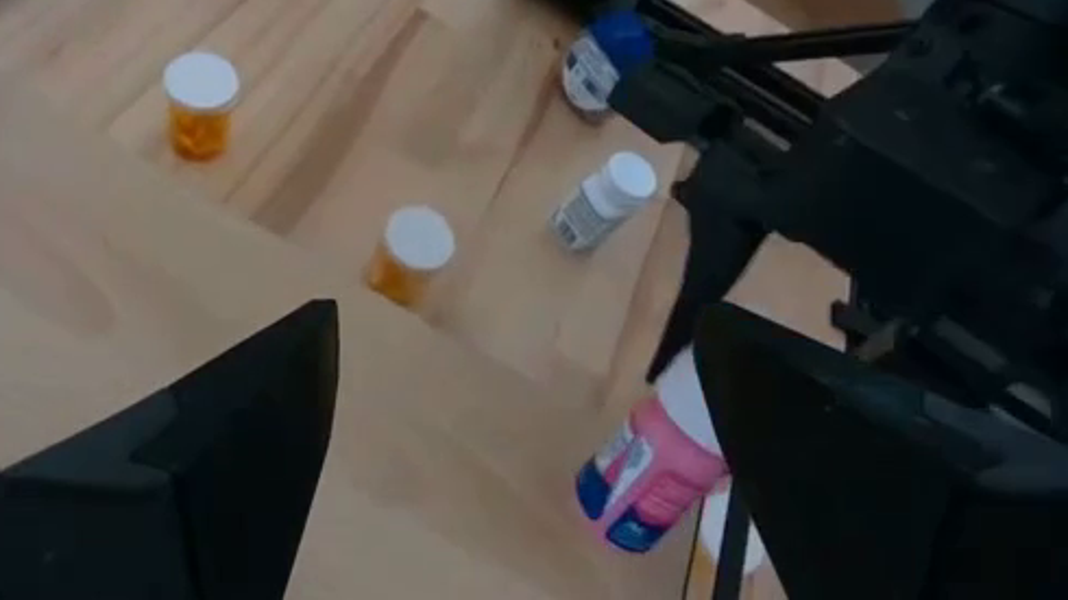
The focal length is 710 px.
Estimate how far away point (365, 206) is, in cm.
52.2
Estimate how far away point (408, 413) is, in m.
0.302
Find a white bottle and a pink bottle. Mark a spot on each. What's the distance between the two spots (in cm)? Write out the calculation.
White bottle: pixel (615, 188), depth ≈ 50.5 cm
Pink bottle: pixel (659, 465), depth ≈ 24.8 cm
Difference in the image plane ≈ 11.4 cm
Depth difference = 50.5 - 24.8 = 25.7 cm
Total distance = √(difference in the image plane² + depth difference²) = √(11.4² + 25.7²) = 28.1 cm
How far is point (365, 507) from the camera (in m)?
0.277
